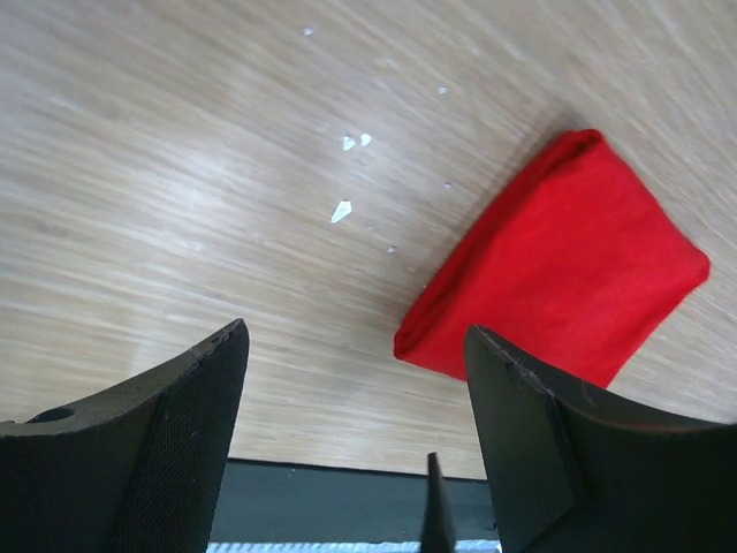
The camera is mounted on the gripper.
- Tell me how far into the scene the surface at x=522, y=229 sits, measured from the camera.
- I'd say 29.6 centimetres.
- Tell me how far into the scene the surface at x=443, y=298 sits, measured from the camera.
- I'd say 31.6 centimetres.
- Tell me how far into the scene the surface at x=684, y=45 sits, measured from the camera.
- I'd say 29.1 centimetres.
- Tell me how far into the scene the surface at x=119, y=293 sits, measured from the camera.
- I'd say 25.7 centimetres.
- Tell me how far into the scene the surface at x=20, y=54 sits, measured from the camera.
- I'd say 18.7 centimetres.
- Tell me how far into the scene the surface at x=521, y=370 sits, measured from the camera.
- I'd say 10.4 centimetres.
